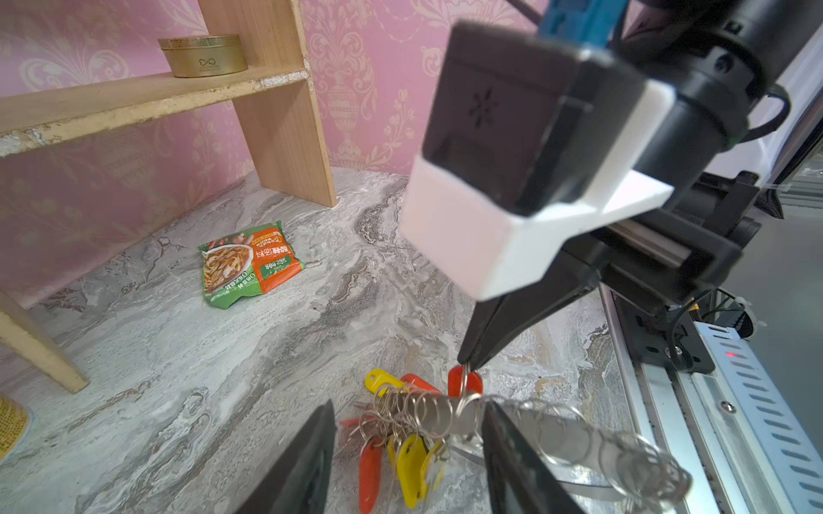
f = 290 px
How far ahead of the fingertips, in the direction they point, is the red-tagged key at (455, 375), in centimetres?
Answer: Looks like 5.5cm.
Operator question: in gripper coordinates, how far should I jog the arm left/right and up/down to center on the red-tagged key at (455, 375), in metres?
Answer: Move 0.028m to the right and 0.043m down.
